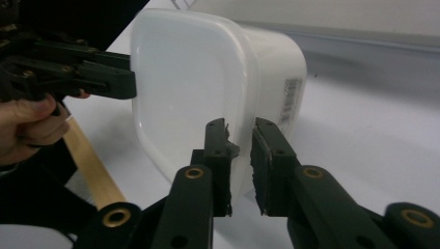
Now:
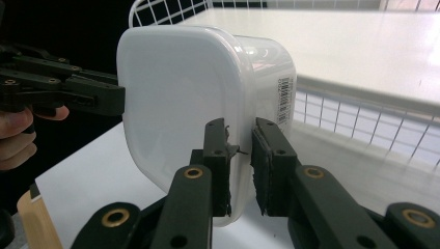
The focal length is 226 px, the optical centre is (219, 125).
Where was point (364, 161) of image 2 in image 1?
out of view
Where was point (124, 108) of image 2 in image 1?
moved
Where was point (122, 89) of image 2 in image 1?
moved
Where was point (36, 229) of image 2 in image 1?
[74, 140]
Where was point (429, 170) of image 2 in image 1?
out of view
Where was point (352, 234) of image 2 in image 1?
on the gripper
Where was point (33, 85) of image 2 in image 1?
moved
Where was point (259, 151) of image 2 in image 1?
on the gripper
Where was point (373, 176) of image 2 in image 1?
out of view
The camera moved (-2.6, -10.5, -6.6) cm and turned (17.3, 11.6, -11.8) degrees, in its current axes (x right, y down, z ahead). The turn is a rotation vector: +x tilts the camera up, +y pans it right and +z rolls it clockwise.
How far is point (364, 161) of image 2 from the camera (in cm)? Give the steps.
In image 1: out of view, so can't triangulate
Estimated depth ≈ 31.4 cm
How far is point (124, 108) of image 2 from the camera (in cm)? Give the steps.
In image 1: it moved, so can't triangulate
Estimated depth ≈ 19.2 cm
